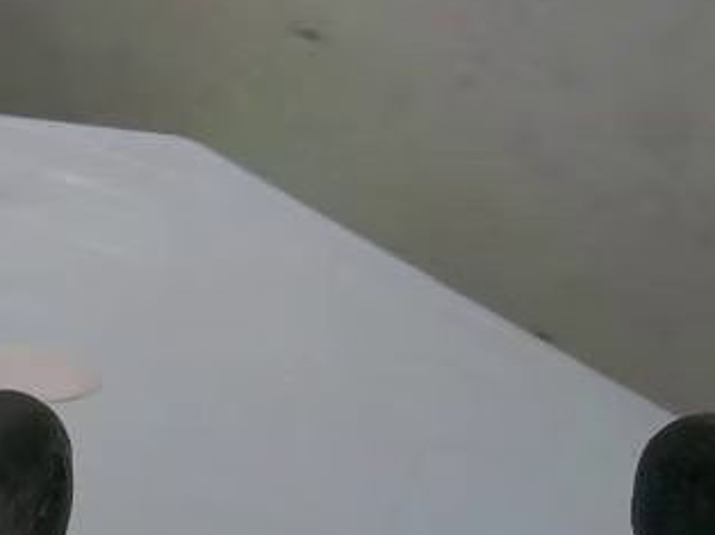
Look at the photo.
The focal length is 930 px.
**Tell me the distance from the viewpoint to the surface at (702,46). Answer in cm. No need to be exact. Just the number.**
86

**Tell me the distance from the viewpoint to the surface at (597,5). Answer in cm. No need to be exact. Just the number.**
89

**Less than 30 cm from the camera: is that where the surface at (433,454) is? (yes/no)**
no

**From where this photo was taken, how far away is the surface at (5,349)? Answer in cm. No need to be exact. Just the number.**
39

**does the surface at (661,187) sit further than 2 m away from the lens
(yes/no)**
no

